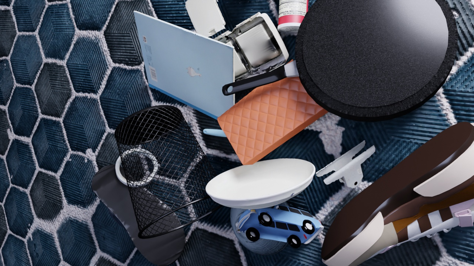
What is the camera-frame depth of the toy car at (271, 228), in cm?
57.6
